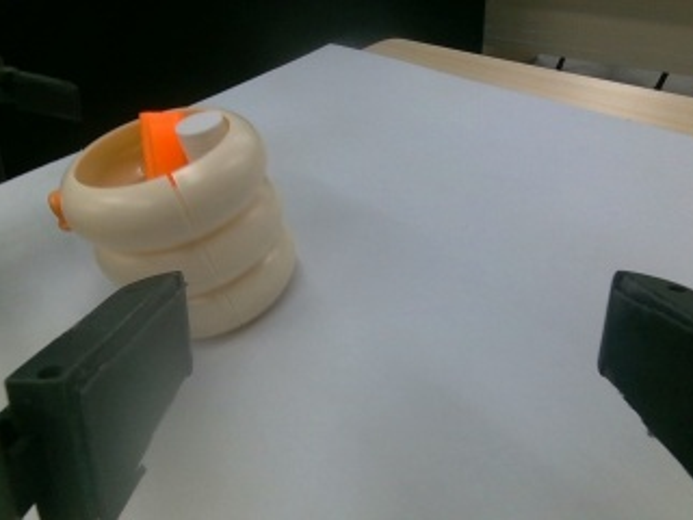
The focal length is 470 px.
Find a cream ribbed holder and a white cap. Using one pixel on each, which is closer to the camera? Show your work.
Cream ribbed holder: pixel (178, 217), depth ≈ 20.5 cm
White cap: pixel (202, 126), depth ≈ 23.8 cm
Compare the depths: 20.5 < 23.8
Closer to the camera: cream ribbed holder
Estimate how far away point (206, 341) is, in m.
0.262
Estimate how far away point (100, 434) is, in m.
0.065
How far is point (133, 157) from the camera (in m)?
0.266
